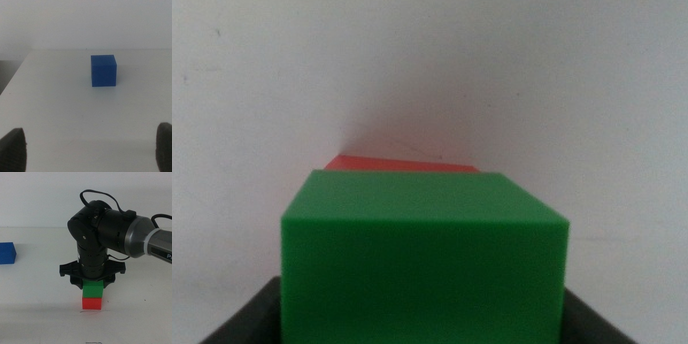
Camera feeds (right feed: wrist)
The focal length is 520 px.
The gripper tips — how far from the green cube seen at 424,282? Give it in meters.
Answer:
roughly 0.028 m
